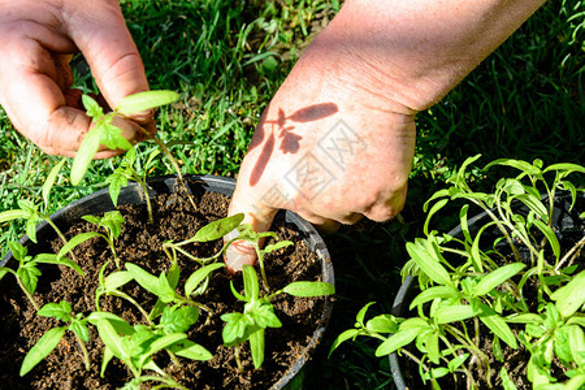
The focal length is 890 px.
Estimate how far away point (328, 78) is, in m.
0.542
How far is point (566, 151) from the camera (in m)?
0.739
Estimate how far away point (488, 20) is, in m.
0.516
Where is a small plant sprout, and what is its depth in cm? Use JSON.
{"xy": [260, 313], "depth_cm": 49.8}
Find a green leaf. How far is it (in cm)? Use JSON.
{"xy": [146, 102], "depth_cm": 49.2}
